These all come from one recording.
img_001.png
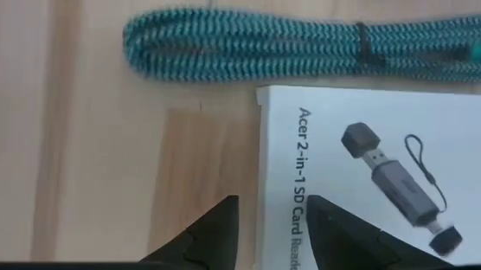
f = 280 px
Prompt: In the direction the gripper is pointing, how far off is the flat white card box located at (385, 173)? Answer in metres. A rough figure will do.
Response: 0.01 meters

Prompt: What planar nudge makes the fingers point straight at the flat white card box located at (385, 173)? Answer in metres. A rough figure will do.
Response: 0.05 meters to the right; 0.01 meters up

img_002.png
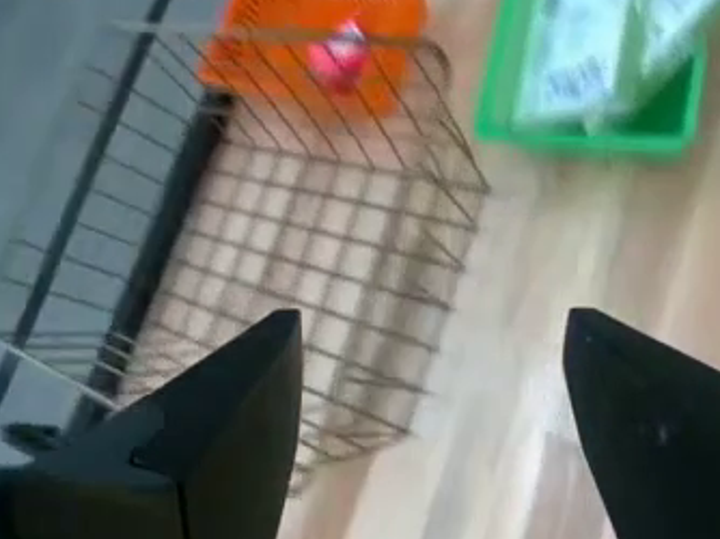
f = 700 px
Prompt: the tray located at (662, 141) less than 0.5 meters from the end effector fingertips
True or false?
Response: True

